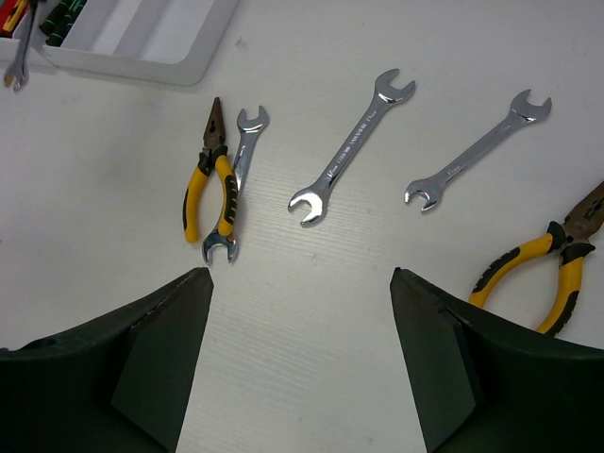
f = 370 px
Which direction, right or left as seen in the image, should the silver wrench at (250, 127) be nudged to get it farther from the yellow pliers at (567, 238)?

left

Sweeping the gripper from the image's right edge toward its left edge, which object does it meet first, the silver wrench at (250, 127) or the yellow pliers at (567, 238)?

the yellow pliers

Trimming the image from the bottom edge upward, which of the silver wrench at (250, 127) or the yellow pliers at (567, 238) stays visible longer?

the silver wrench

